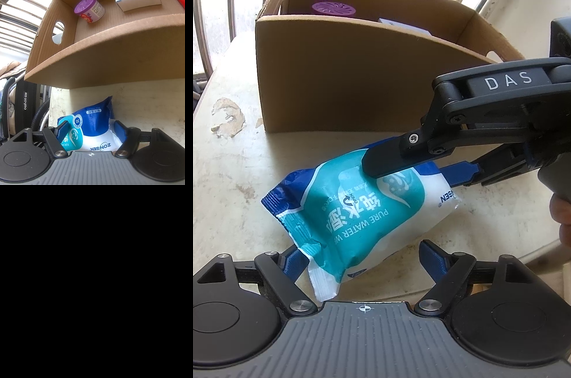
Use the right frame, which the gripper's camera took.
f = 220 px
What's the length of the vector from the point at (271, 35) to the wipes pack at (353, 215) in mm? 111 millimeters
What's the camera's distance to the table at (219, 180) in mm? 129 millimeters
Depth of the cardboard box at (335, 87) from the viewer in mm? 136 millimeters
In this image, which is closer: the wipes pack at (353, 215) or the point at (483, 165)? The wipes pack at (353, 215)
